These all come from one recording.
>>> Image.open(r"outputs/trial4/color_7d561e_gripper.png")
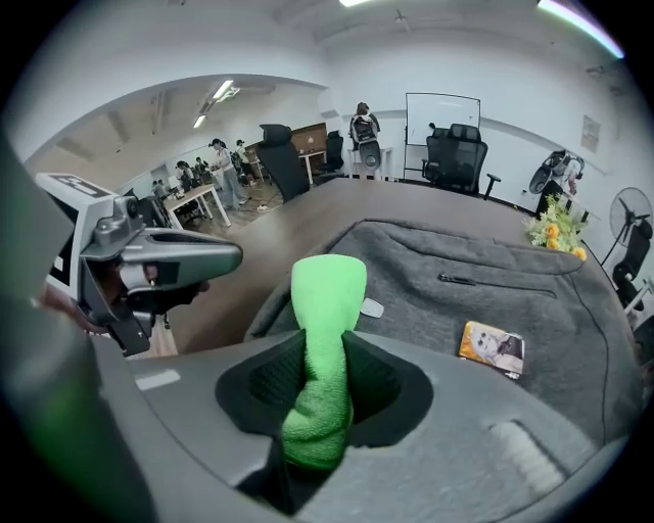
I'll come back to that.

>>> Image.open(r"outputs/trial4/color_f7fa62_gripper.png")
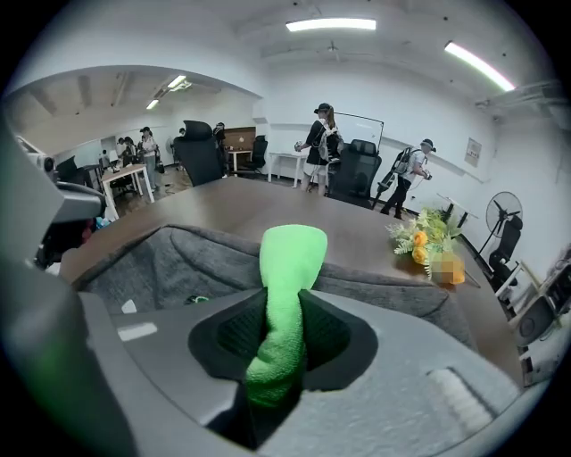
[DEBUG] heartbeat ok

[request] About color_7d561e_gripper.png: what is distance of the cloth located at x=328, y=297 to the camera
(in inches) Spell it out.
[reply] Four inches
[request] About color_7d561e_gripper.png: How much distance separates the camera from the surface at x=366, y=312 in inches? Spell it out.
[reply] Six inches
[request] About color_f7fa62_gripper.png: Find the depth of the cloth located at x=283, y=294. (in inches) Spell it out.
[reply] Four inches
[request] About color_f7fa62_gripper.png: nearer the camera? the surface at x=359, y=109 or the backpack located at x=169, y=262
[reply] The backpack located at x=169, y=262
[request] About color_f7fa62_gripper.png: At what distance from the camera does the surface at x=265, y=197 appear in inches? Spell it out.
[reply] Eighteen inches
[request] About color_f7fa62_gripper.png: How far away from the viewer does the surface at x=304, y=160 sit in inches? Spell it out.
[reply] One hundred nineteen inches
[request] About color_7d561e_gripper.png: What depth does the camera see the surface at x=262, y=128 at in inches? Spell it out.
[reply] Thirty-three inches
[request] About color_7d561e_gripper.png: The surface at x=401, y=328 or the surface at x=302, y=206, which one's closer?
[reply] The surface at x=401, y=328
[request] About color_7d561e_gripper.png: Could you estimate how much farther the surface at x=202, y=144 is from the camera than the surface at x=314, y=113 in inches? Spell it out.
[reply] Thirty-nine inches
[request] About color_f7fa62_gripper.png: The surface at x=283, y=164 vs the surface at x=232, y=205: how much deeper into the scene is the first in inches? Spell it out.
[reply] One hundred sixteen inches
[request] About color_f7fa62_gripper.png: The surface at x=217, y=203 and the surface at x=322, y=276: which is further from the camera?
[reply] The surface at x=217, y=203
